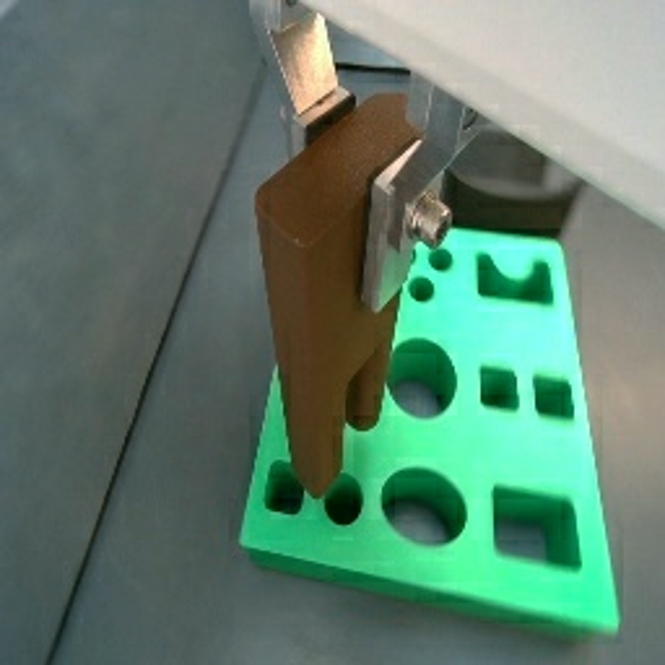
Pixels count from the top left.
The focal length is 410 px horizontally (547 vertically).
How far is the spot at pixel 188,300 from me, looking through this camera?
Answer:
0.412 m
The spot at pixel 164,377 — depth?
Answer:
0.375 m
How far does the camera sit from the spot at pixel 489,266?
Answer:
0.356 m
